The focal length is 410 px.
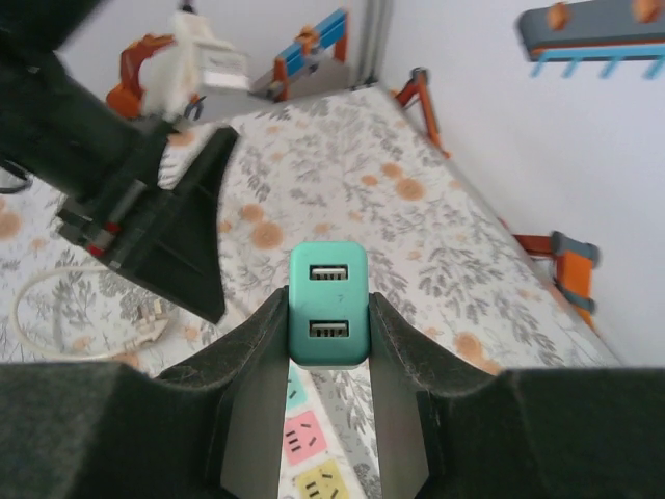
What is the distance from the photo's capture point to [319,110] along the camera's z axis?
2.091ft

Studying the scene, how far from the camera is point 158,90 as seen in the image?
262 millimetres

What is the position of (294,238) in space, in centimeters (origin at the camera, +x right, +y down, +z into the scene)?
(-4.8, -1.1, 49.2)

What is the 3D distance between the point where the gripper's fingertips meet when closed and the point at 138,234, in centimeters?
12.0

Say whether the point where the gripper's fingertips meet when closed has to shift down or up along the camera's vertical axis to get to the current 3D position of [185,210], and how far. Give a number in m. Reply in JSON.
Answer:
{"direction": "up", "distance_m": 0.041}

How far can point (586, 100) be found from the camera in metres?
0.402

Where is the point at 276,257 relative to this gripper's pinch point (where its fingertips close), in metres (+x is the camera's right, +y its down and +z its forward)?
(-0.065, -0.008, 0.326)

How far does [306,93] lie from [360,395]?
544 millimetres

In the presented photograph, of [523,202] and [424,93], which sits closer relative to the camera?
[523,202]

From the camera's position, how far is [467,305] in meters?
0.456

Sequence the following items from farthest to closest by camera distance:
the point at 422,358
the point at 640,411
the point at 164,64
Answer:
the point at 164,64 > the point at 422,358 > the point at 640,411

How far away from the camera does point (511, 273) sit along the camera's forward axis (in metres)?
0.485

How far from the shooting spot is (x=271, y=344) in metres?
0.096

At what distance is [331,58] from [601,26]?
0.429m

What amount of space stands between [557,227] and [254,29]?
50.1 cm

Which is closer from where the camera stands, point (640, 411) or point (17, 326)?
point (640, 411)

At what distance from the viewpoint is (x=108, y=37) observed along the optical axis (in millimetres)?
529

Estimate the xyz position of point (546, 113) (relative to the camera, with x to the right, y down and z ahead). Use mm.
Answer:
(234, -149, 450)

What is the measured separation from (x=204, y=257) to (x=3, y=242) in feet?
1.190

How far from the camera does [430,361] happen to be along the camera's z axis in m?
0.083

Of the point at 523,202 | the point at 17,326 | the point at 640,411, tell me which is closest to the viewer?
the point at 640,411

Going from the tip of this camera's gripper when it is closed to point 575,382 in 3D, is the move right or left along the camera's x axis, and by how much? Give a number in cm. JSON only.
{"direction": "right", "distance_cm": 2.2}

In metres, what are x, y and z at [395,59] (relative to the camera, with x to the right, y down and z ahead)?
(0.101, -0.313, 0.676)

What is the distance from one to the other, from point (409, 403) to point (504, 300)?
441mm

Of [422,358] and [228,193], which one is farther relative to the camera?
[228,193]

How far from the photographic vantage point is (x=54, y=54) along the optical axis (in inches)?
7.74

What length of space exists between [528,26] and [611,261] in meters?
0.267
